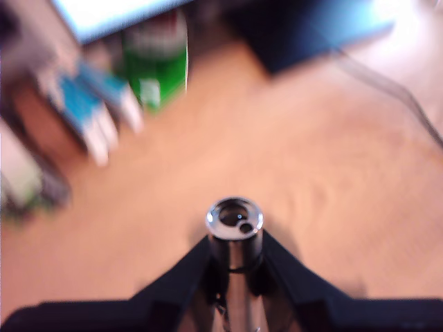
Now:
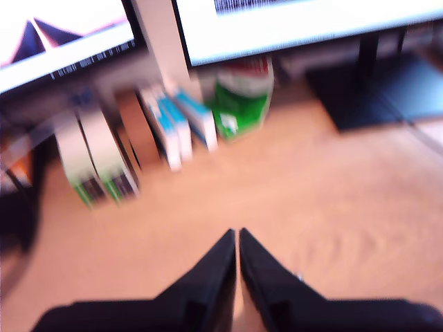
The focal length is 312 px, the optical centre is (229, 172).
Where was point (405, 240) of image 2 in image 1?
[352, 183]
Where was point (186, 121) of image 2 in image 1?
[101, 103]
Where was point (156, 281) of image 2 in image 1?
[117, 294]
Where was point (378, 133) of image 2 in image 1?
[309, 69]
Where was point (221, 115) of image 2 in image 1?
[141, 85]
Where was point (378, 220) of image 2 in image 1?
[324, 169]
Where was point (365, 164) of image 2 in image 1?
[302, 109]
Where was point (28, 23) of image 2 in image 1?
out of view
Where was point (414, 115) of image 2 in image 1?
[342, 40]
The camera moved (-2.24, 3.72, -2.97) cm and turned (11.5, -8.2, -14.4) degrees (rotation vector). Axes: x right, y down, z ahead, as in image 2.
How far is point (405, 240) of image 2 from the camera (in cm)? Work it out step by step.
Match in image 1: (352, 183)
Lens distortion: small
Corrected for the turn = (352, 183) rotated by (-11.5, 8.2, 14.4) degrees = (397, 290)
Parallax in y = 290 - 240 = 50 px
Pixels from centre = 290 - 172 = 118 px
Depth = (focal length * move down - pixels from centre * move ahead) / parallax = (312 * 3.72 - 118 * (-2.97)) / 50 = (1160.64 - (-350.46)) / 50 = 1511.1 / 50 = 30.2 cm
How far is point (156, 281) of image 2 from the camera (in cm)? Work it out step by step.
Match in image 1: (117, 294)
Lens distortion: small
Corrected for the turn = (117, 294) rotated by (-11.5, 8.2, 14.4) degrees = (121, 335)
Parallax in y = 335 - 281 = 54 px
Pixels from centre = 335 - 172 = 163 px
Depth = (focal length * move down - pixels from centre * move ahead) / parallax = (312 * 3.72 - 163 * (-2.97)) / 54 = (1160.64 - (-484.11)) / 54 = 1644.75 / 54 = 30.5 cm
